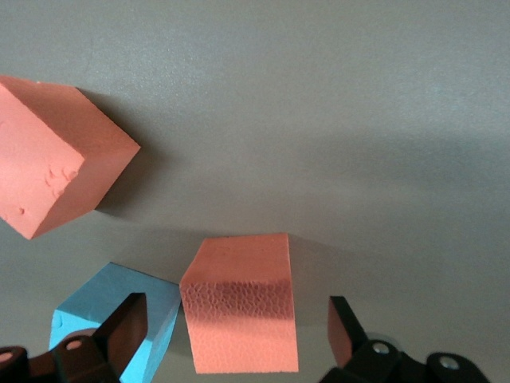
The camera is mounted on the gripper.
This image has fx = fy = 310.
<question>How far in front of the end effector tip, along its axis, is the light blue block at (x=91, y=305)?</question>
<answer>Around 2.5 centimetres</answer>
<question>In this picture, the light blue block at (x=91, y=305) is left of the gripper or right?</question>
<answer>Left</answer>
<question>From the camera, how far is the pink block at (x=236, y=283)?</question>
<answer>Around 16.2 centimetres</answer>
